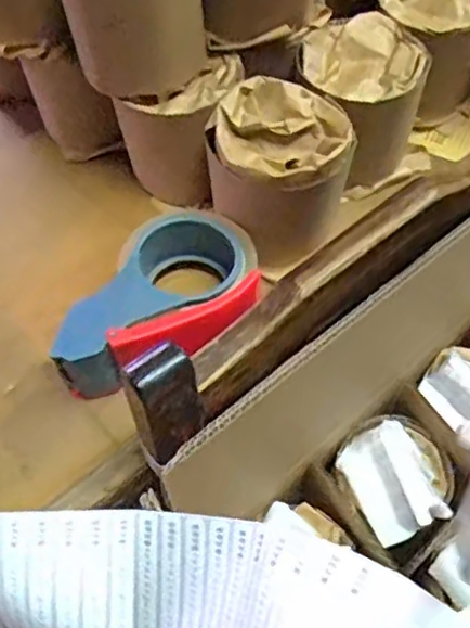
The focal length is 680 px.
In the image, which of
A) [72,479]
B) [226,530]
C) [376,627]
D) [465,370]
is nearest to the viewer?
[376,627]

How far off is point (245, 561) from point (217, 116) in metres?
0.304

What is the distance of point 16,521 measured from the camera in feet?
1.083

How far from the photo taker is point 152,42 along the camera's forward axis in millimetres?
477

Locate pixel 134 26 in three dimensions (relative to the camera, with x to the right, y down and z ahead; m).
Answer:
(-0.068, -0.196, 0.463)

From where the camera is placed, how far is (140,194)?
592 mm

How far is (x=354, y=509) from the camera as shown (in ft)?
1.767

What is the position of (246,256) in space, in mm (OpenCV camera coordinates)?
(8, -42, 492)

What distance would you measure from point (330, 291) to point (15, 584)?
234mm

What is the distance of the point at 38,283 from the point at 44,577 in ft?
0.901

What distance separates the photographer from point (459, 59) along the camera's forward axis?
0.604 m

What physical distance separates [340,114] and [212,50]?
0.125m

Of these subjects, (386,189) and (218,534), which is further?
(386,189)

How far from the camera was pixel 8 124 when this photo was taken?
64.4 cm

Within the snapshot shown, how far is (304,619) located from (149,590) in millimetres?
99

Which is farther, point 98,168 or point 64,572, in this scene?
point 98,168

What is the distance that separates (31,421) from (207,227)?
0.188 metres

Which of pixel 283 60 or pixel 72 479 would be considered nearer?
pixel 72 479

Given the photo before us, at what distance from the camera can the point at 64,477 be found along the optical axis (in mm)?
464

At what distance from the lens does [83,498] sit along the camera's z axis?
1.504 ft

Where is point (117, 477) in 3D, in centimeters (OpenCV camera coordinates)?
(-8.1, 11.2, 46.5)

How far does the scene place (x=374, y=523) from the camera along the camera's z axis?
1.771 feet

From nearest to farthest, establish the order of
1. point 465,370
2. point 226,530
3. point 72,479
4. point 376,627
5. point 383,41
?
point 376,627 → point 226,530 → point 72,479 → point 383,41 → point 465,370
